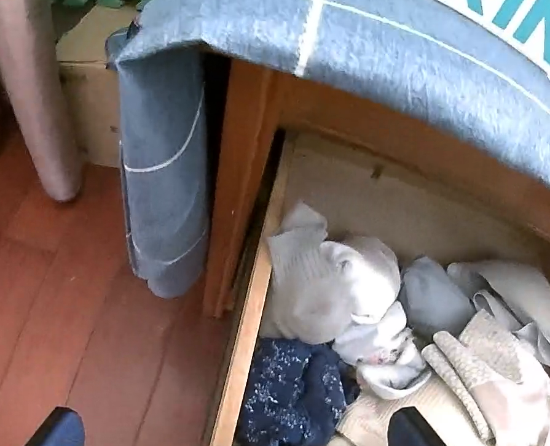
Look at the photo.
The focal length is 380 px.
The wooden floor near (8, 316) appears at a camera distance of 46 cm.
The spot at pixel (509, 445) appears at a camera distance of 18 cm.
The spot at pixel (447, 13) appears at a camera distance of 16 cm.
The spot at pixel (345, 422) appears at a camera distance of 24 cm.
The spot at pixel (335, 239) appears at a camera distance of 34 cm.
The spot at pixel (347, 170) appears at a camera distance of 38 cm.
